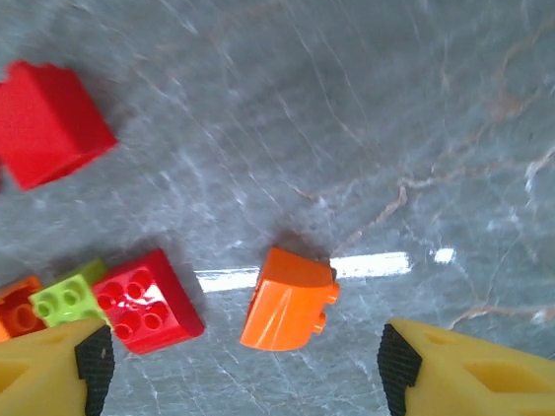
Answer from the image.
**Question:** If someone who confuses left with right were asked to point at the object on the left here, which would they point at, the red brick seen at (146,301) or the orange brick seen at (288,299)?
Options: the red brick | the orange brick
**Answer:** the orange brick

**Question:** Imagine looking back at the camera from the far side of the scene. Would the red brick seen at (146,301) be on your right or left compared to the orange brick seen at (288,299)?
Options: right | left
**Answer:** right

